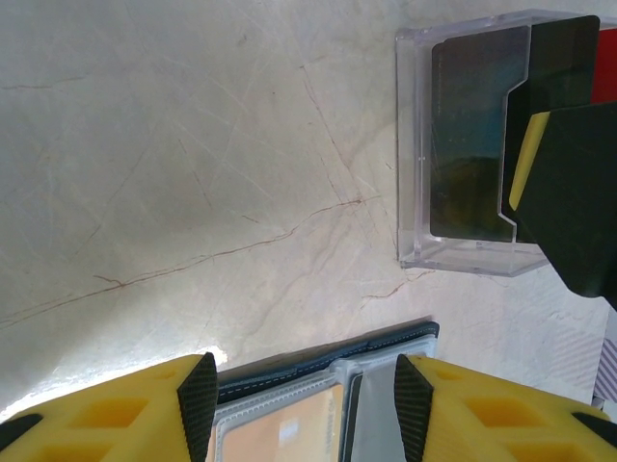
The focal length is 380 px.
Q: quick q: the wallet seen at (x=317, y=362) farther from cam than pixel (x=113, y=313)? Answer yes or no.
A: Yes.
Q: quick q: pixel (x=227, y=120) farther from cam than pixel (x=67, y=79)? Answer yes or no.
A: Yes.
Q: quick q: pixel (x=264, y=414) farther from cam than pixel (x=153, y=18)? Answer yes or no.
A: Yes.
